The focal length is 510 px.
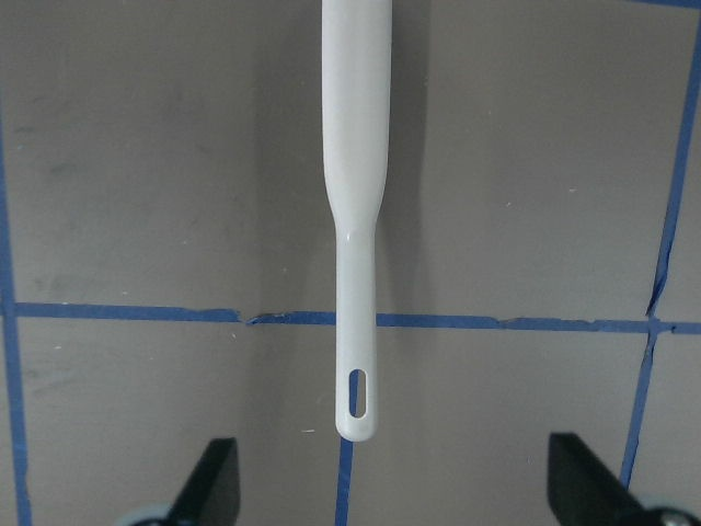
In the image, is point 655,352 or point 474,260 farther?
point 655,352

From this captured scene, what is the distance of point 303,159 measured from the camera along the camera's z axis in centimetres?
34.5

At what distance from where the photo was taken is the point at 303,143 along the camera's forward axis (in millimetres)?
343

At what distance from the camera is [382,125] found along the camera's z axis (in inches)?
11.74

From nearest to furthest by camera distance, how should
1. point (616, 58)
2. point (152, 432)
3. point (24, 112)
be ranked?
point (24, 112), point (616, 58), point (152, 432)

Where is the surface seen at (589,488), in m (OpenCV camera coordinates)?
(0.055, 0.054, 0.120)

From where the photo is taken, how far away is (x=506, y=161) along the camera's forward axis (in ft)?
1.182

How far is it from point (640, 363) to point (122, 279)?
1.313 ft

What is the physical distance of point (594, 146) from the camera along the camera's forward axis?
36.4cm

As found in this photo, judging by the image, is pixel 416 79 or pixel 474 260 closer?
pixel 416 79

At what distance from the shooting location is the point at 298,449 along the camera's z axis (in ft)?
1.282

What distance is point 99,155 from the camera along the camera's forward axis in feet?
1.088

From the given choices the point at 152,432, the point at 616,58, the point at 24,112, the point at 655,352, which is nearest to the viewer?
the point at 24,112

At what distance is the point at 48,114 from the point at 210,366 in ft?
0.654

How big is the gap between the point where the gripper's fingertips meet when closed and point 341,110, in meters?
0.197

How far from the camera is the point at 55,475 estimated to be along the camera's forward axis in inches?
14.73

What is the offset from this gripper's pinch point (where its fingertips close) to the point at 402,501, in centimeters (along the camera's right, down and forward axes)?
(2.6, 13.5, 25.0)

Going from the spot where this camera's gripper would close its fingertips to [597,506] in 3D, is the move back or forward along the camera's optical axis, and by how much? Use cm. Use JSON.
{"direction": "back", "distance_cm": 4.3}

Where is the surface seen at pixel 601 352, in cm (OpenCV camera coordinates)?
(19.4, 7.3, 40.1)

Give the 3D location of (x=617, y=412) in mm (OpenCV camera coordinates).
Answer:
(213, 125, 414)

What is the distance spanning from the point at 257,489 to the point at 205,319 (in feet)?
0.470

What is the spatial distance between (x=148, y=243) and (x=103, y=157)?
6.3 centimetres

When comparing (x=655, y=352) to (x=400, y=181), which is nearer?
(x=400, y=181)

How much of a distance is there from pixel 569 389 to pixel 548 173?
0.174m

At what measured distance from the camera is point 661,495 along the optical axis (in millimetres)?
434

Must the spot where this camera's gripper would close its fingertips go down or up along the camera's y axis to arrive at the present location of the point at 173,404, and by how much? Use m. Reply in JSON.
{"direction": "down", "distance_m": 0.047}

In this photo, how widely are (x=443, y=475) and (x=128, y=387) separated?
0.252m
